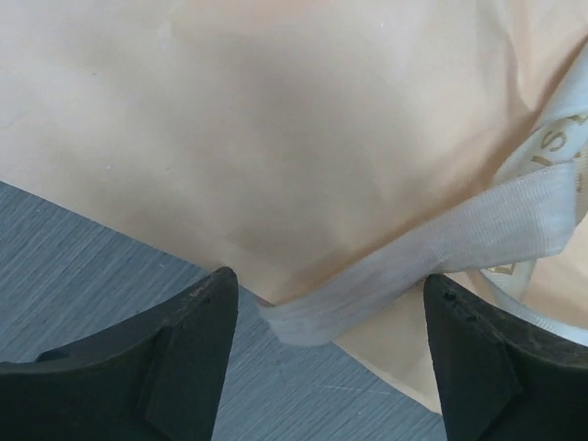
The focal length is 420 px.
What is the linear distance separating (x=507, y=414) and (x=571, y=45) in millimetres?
106

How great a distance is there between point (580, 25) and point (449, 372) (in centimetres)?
10.6

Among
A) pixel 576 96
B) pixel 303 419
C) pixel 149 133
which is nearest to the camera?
pixel 576 96

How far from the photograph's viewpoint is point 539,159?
0.118 m

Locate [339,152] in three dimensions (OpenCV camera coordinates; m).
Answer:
(0.015, -0.022, 0.135)

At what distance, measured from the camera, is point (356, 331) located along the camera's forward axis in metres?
0.158

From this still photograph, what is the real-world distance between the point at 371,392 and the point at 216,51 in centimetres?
19.3

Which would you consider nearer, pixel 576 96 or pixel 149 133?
pixel 576 96

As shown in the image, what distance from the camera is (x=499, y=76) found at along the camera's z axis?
122 millimetres

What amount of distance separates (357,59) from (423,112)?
26 millimetres

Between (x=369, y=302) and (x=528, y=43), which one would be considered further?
(x=369, y=302)

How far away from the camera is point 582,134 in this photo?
0.114m

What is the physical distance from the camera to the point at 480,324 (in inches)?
3.51

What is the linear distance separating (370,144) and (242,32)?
0.051 meters

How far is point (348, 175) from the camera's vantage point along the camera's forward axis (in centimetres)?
13.7

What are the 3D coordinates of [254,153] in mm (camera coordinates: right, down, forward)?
(-13, -22, 140)

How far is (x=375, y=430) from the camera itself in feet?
0.775

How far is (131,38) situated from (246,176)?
0.174 ft

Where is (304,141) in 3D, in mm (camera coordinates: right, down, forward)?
(4, -25, 136)

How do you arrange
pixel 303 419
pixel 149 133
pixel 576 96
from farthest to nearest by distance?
pixel 303 419 > pixel 149 133 > pixel 576 96

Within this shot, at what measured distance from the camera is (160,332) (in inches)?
3.56

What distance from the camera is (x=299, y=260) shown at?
0.497ft

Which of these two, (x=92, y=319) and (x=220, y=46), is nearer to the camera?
(x=220, y=46)
